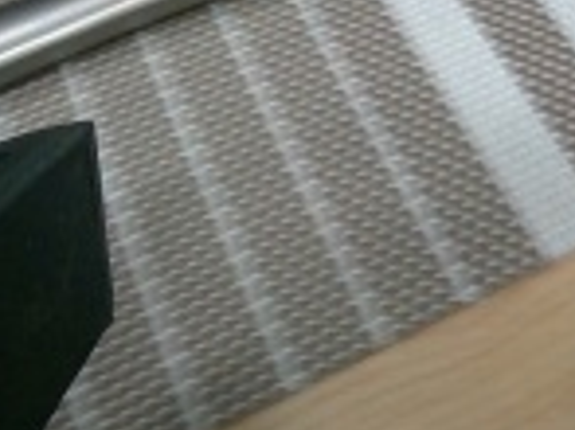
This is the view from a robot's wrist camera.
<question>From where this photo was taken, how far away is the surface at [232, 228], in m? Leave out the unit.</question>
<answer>0.121</answer>
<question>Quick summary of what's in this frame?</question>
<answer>A close-up of a woven grey-brown and white striped mat on a light wood surface, with a dark angular piece at the left and a shiny metallic object at the top left.</answer>
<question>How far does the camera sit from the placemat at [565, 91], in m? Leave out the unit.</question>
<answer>0.123</answer>
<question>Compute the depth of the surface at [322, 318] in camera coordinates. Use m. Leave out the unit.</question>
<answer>0.114</answer>
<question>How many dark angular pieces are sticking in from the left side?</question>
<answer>There is one.</answer>
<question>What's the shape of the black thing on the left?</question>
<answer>It's a blocky, angular wedge with flat faces.</answer>
